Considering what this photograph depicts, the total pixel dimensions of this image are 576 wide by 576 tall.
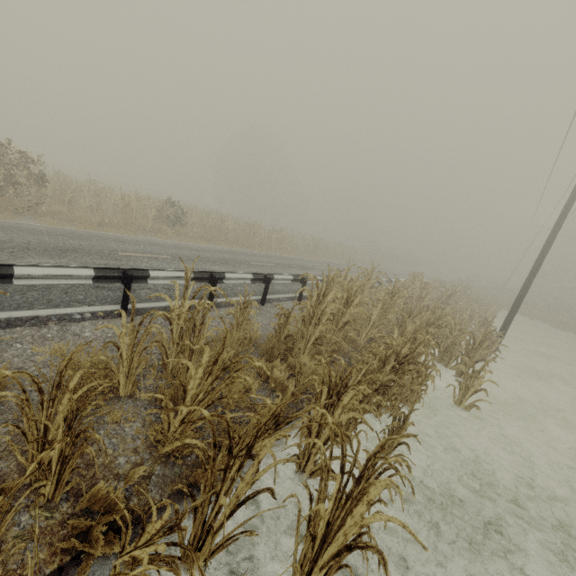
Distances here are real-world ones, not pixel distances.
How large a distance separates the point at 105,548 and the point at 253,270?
10320mm

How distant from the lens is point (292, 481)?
3734 mm

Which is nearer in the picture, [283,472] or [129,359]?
[129,359]

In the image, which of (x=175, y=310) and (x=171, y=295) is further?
(x=171, y=295)

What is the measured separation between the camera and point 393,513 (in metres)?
3.75

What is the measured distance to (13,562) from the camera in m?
2.03

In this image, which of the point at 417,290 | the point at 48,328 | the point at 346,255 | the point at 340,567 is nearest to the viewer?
the point at 340,567

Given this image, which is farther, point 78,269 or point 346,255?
point 346,255

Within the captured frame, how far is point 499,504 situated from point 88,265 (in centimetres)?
948

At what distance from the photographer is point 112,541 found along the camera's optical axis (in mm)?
2285

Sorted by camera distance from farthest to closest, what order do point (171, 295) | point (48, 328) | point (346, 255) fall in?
1. point (346, 255)
2. point (171, 295)
3. point (48, 328)

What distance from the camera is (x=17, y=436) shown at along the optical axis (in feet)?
9.11

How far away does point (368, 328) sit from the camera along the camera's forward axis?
7.86 m

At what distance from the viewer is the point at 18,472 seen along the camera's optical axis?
249cm

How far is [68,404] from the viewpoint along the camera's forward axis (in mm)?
2287

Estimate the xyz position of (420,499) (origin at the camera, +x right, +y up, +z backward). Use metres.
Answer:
(1.89, -3.01, -4.11)

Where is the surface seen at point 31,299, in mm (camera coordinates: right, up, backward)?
(-4393, -193, -4941)

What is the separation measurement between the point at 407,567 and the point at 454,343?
654 centimetres

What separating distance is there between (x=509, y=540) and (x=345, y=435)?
301 centimetres

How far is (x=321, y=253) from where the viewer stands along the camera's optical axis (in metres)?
29.8

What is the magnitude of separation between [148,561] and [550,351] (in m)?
25.8
